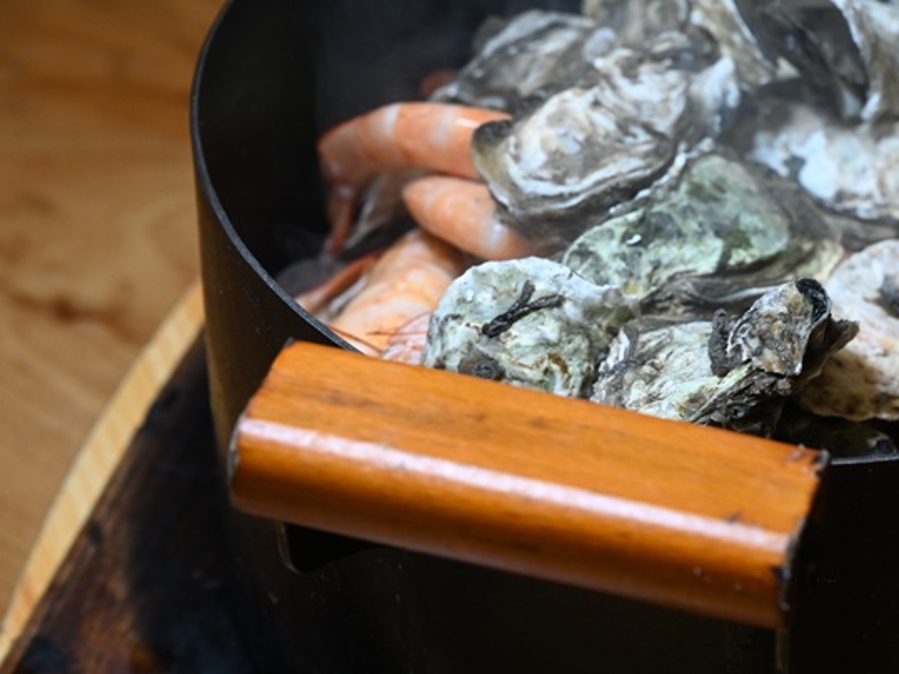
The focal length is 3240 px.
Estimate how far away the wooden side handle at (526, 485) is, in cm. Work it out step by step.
Endpoints: (239, 417), (798, 542)
Actual size ≈ 10.2 cm
Apparent size = √((798 − 239)² + (542 − 417)²) = 573 px
Depth = focal length × actual size / apparent size = 3240 × 10.2 / 573 = 57.7 cm
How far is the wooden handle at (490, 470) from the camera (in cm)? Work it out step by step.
Endpoints: (237, 418), (798, 541)
Actual size ≈ 10.2 cm
Apparent size = √((798 − 237)² + (541 − 418)²) = 574 px
Depth = focal length × actual size / apparent size = 3240 × 10.2 / 574 = 57.6 cm
